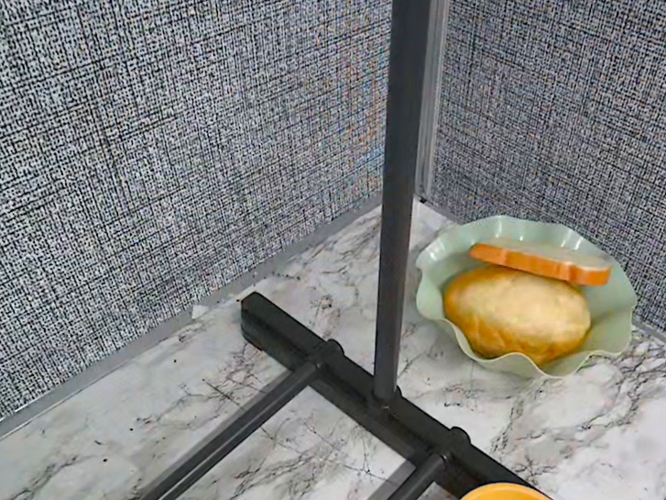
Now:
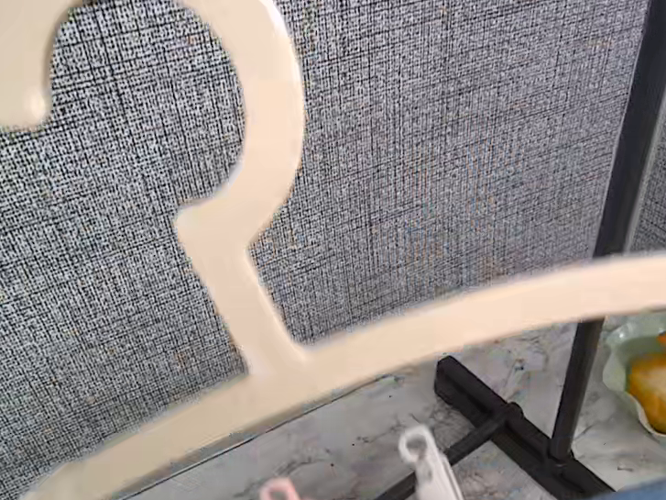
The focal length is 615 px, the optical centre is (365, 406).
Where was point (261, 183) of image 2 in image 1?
moved
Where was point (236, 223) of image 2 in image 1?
moved
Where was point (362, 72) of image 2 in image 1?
out of view
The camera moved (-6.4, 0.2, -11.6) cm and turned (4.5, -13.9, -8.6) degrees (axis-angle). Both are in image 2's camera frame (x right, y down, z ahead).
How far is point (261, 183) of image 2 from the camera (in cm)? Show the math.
Match in image 1: it moved, so can't triangulate
Depth ≈ 16.3 cm
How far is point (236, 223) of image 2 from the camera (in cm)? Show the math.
Match in image 1: it moved, so can't triangulate
Depth ≈ 16.9 cm
